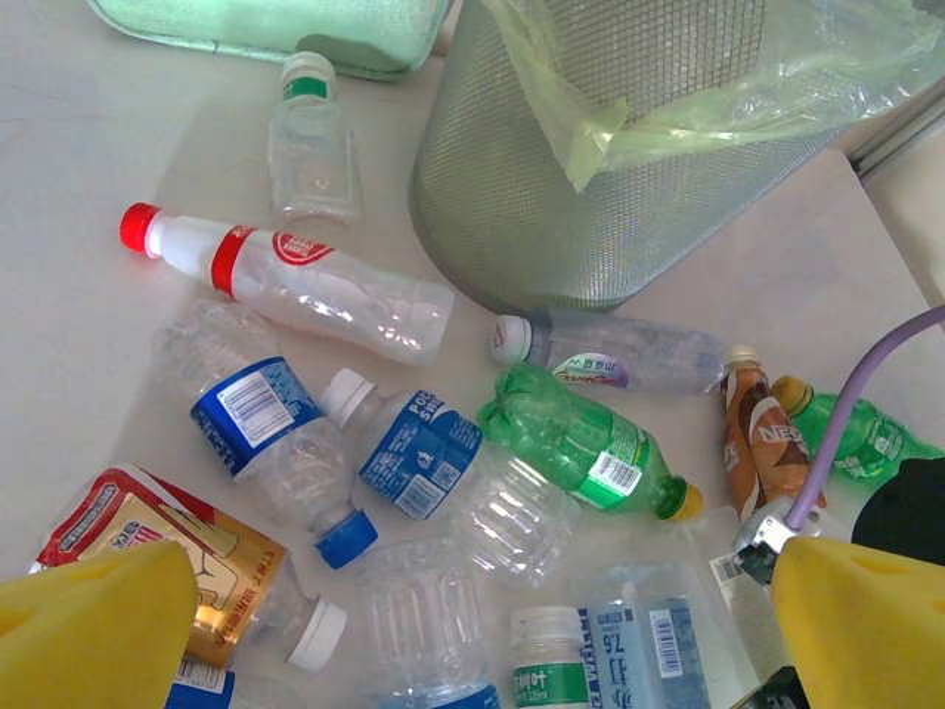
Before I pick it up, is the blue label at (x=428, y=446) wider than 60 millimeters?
No.
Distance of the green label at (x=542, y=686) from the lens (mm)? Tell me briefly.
300 millimeters.
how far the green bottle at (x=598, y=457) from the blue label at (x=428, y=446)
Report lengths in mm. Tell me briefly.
roughly 111 millimeters
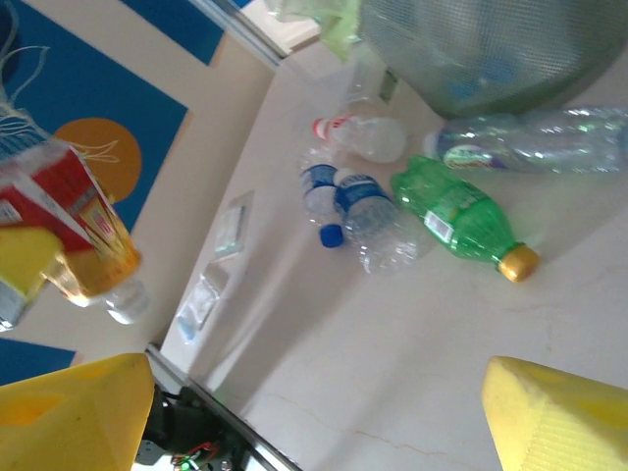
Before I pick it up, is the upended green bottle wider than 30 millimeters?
Yes.
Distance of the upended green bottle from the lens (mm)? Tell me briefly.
337 millimeters.
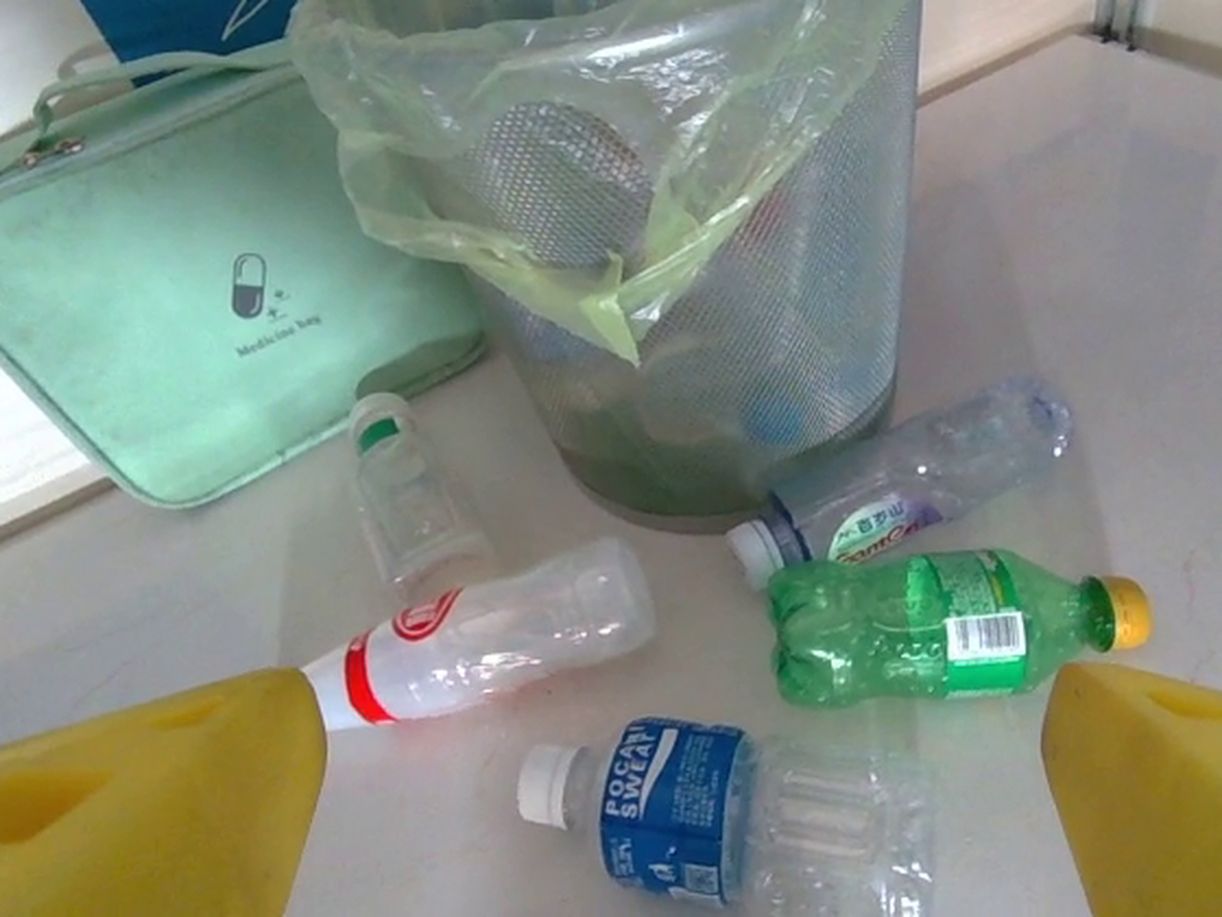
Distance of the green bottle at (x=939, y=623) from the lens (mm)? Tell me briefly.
346 millimeters.
